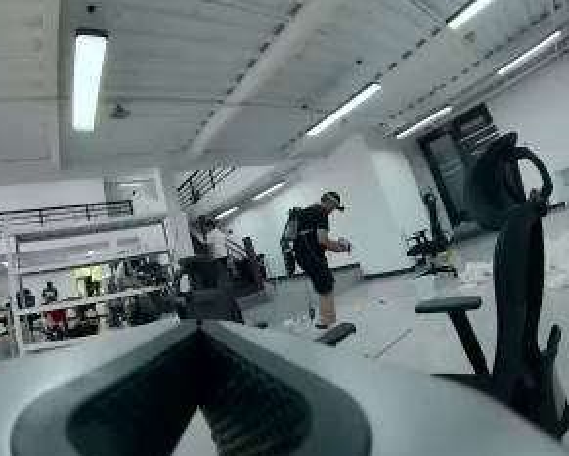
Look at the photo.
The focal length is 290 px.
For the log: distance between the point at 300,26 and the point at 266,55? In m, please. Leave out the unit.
0.44
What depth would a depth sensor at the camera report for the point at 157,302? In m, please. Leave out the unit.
3.12
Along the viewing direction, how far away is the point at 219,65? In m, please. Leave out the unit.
2.40
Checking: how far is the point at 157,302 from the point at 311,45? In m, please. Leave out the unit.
3.17
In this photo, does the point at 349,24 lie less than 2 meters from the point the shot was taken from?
no
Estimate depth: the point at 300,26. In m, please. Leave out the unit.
2.08
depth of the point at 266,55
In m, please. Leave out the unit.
2.39
